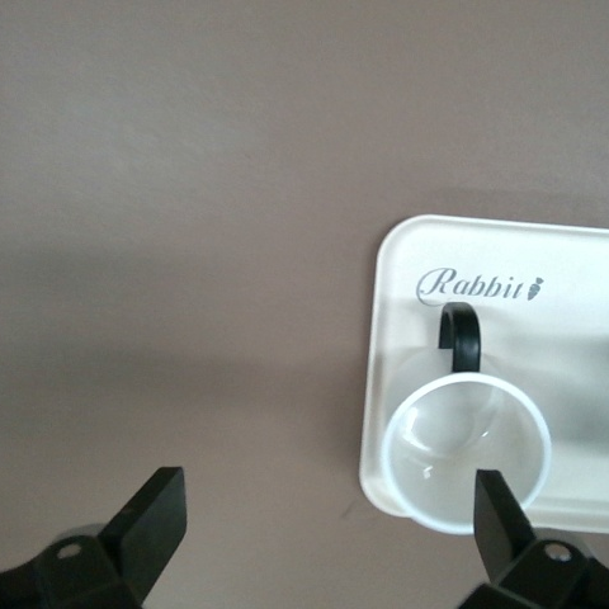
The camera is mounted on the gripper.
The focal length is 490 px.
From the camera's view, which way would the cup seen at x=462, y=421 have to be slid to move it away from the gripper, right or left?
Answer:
right
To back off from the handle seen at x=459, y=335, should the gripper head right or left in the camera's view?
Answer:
left
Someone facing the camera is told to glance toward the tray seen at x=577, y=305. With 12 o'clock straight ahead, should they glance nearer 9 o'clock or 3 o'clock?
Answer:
9 o'clock
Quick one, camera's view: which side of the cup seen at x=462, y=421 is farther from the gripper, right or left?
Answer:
right
